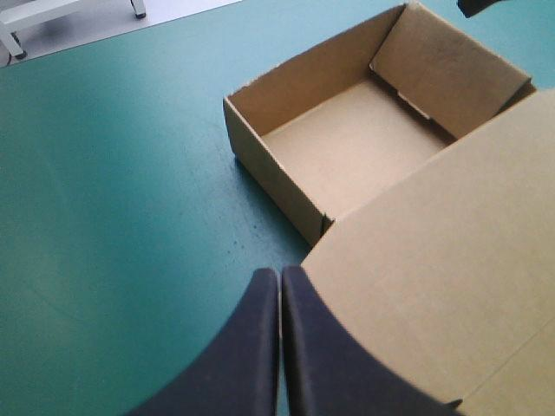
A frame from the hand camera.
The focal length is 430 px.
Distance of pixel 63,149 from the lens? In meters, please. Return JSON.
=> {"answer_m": 0.572}
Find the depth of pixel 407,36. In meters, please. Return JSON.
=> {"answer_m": 0.529}
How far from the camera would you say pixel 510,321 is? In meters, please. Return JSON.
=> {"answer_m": 0.291}
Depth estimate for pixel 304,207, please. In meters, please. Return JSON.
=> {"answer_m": 0.416}
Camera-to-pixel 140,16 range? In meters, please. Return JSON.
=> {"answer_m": 1.674}
